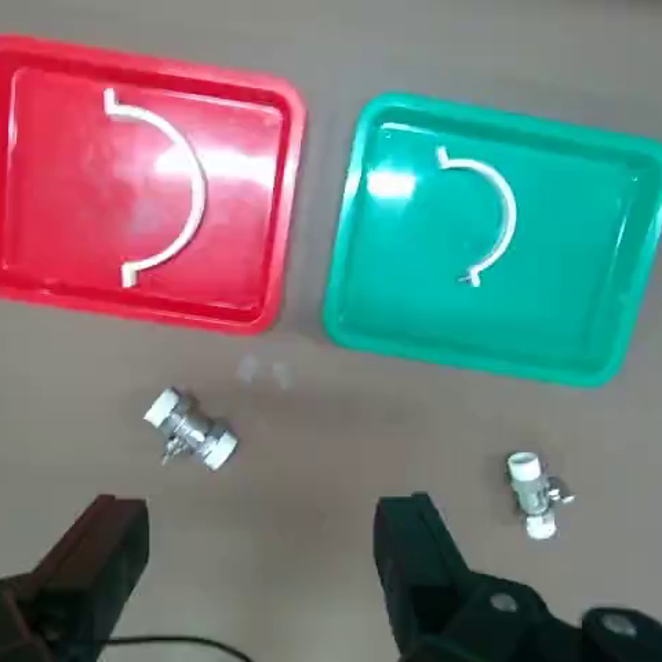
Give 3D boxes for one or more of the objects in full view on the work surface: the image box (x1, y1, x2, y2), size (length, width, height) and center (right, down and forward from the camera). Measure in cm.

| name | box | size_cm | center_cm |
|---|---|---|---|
| metal valve fitting | [145, 388, 239, 470] | [10.0, 6.8, 4.8] | [-16.1, 11.4, 59.0] |
| metal valve fitting | [508, 451, 575, 541] | [10.8, 6.3, 2.8] | [24.6, 18.8, 63.5] |

